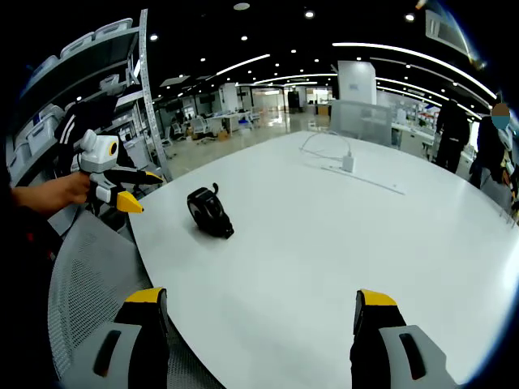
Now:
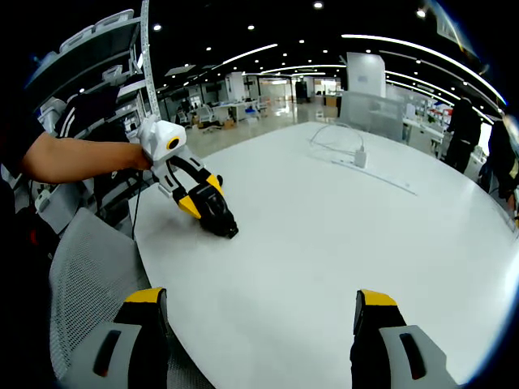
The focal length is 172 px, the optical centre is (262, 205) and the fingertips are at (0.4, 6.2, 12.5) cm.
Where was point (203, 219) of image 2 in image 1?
[201, 221]
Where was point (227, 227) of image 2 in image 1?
[223, 228]
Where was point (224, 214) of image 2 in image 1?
[220, 216]
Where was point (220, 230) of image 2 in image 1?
[217, 231]
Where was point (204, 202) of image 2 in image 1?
[202, 205]
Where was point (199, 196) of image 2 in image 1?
[198, 199]
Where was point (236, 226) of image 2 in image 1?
[232, 227]
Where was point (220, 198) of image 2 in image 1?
[217, 202]
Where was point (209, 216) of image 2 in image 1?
[207, 218]
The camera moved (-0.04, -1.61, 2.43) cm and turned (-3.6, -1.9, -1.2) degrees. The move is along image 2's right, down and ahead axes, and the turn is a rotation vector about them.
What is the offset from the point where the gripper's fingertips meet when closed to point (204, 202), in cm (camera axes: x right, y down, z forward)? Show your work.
In image 1: (202, 205)
Lens distortion: small
Without the rotation = (202, 205) rotated by (3.6, 1.9, 1.2) degrees = (208, 193)
Disparity in y = 193 - 202 = -9 px, too small to triangulate
Estimated depth ≈ 27.7 cm
Right of the camera ≈ -9.6 cm
Down from the camera ≈ -0.5 cm
Offset = (right, down, depth) - fingertips = (-9.6, -0.5, 27.7) - (0.4, 6.2, 12.5) = (-10.0, -6.7, 15.2) cm
Between the fingers? no
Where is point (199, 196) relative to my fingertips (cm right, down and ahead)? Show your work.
In image 1: (198, 199)
Lens distortion: small
Without the rotation = (198, 199) rotated by (3.6, 1.9, 1.2) degrees = (204, 187)
Disparity in y = 187 - 196 = -9 px, too small to triangulate
Estimated depth ≈ 27.7 cm
Right of the camera ≈ -10.5 cm
Down from the camera ≈ -1.5 cm
Offset = (right, down, depth) - fingertips = (-10.5, -1.5, 27.7) - (0.4, 6.2, 12.5) = (-10.9, -7.7, 15.2) cm
Between the fingers? no
